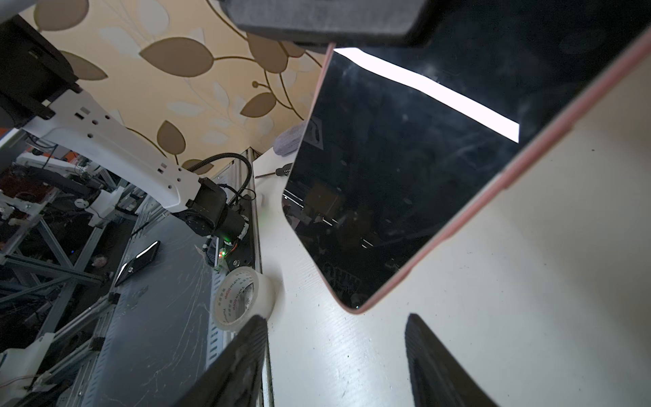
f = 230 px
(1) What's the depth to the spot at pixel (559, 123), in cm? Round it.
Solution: 5cm
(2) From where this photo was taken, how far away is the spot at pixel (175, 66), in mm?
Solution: 559mm
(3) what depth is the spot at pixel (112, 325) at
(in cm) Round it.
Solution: 59cm
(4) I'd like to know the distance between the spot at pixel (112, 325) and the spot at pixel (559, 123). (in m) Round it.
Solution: 0.89m
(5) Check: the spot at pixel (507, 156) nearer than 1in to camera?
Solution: No
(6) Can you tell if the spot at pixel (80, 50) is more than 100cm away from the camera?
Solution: No
